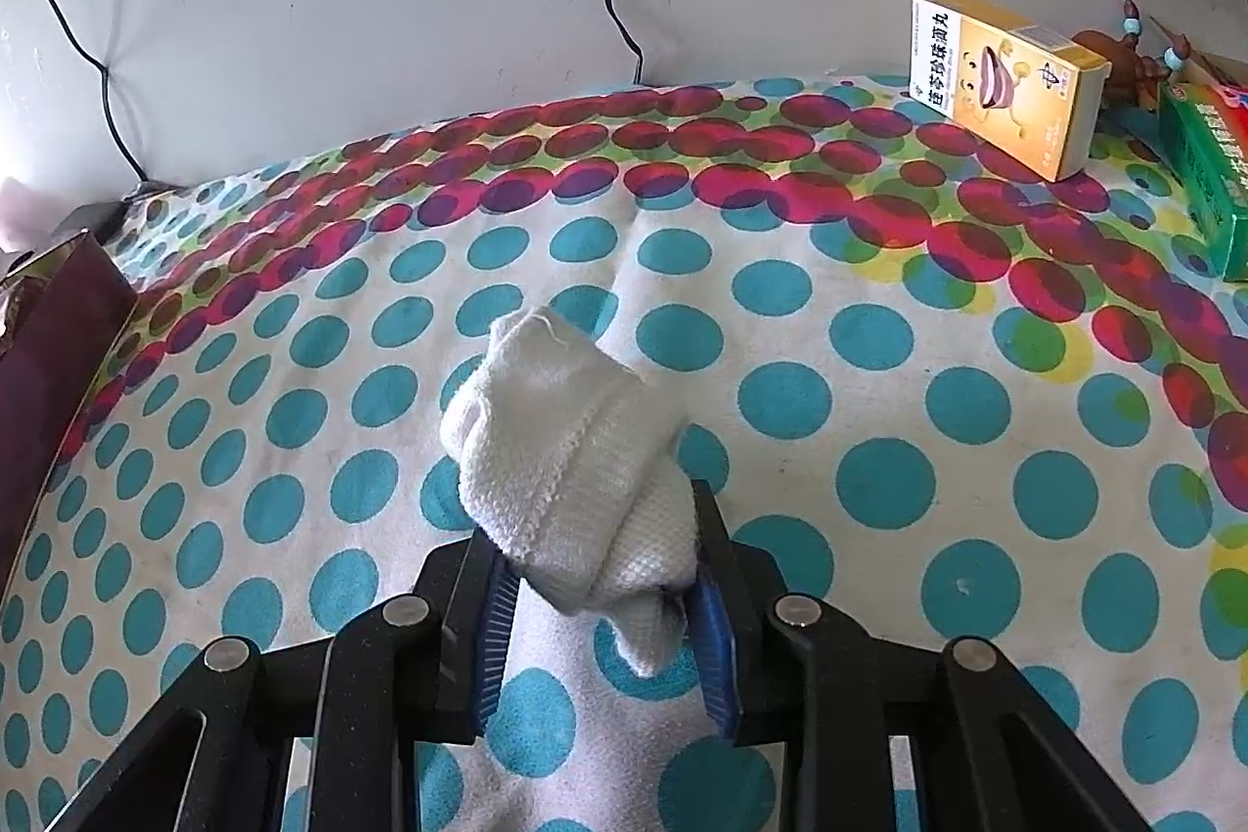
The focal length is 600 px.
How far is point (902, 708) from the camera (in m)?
0.063
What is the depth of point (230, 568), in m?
0.151
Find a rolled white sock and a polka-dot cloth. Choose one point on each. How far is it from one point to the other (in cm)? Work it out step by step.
Rolled white sock: pixel (568, 453), depth: about 9.8 cm
Polka-dot cloth: pixel (891, 423), depth: about 13.7 cm
Offset in the image plane: about 7.8 cm
Depth offset = 13.7 - 9.8 = 3.9 cm
Distance = sqrt(offset in the image plane^2 + depth offset^2) = sqrt(7.8^2 + 3.9^2) = 8.7 cm
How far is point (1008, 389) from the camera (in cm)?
13.2
